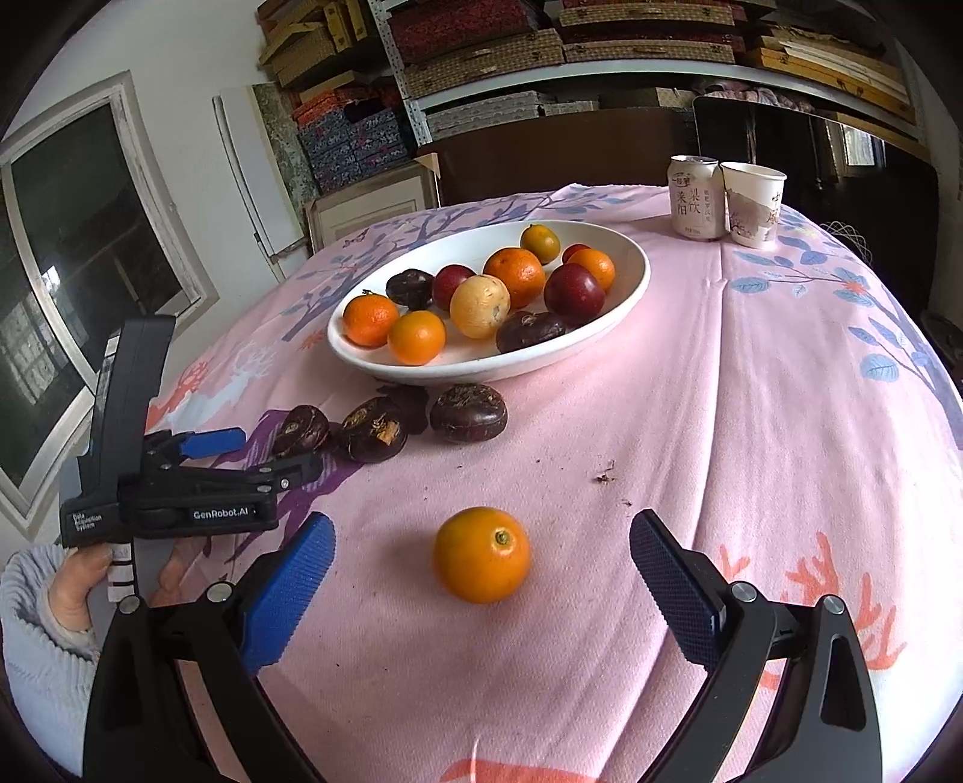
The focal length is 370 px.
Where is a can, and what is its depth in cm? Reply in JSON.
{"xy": [697, 188], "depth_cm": 28.1}
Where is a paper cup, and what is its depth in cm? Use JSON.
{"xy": [753, 188], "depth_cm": 23.6}
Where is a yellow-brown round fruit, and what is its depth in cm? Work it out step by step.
Position in the image: (479, 308)
Opposite edges: (460, 330), (500, 280)
Size in the image = sqrt((500 - 460)^2 + (330 - 280)^2) = 64 px
Real size: about 4.3 cm
Depth = focal length * real size / size in the image = 370 * 4.3 / 64 = 24.9 cm
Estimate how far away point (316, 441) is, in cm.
21.4
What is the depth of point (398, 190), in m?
1.145
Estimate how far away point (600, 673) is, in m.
0.101
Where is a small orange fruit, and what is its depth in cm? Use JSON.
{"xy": [483, 556], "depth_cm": 11.8}
